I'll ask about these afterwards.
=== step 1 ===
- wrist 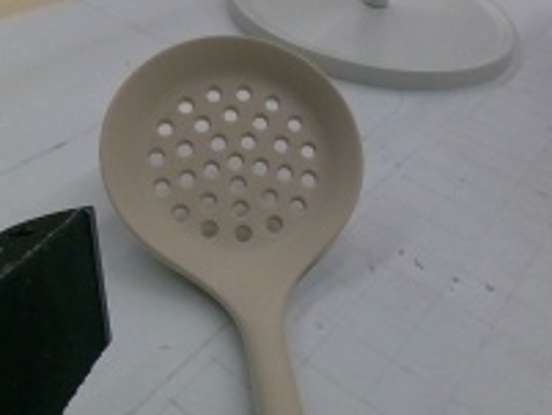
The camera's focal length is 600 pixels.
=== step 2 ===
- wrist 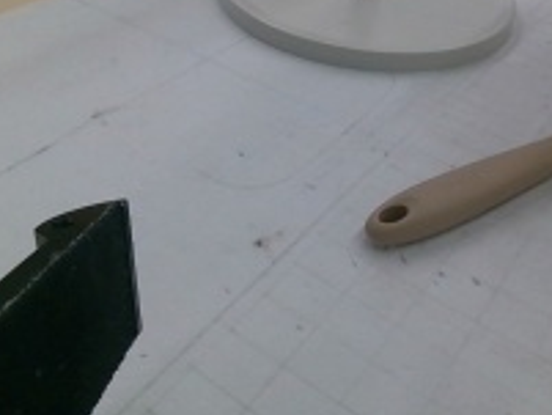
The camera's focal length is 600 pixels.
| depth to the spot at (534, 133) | 31 centimetres. |
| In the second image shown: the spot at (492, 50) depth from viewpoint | 38 centimetres. |
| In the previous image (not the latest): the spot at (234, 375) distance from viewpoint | 20 centimetres. |
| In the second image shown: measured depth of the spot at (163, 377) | 20 centimetres. |
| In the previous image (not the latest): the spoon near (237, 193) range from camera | 24 centimetres. |
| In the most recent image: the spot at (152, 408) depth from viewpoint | 20 centimetres. |
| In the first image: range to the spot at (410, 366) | 21 centimetres. |
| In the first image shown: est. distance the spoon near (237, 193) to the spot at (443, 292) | 9 centimetres. |
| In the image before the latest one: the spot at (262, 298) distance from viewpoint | 22 centimetres. |
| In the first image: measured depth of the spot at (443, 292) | 24 centimetres. |
